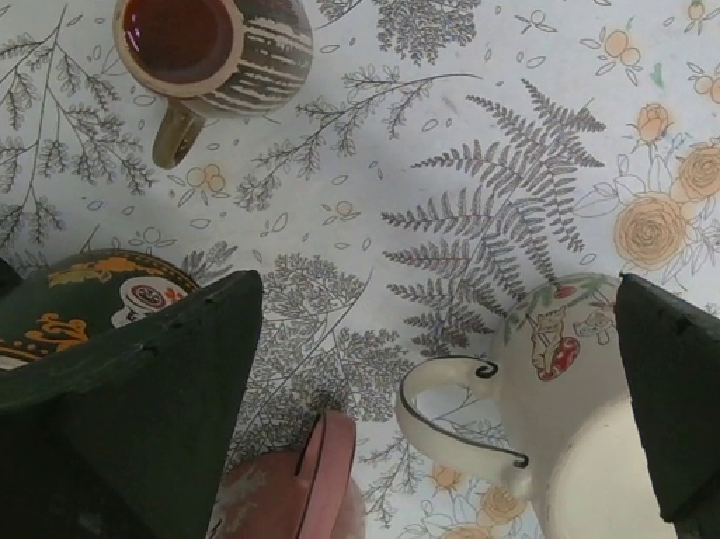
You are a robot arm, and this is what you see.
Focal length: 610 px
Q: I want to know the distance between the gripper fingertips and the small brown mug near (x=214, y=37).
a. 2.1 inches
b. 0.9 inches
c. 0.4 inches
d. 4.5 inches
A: d. 4.5 inches
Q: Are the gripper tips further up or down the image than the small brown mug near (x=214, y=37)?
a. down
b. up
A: a. down
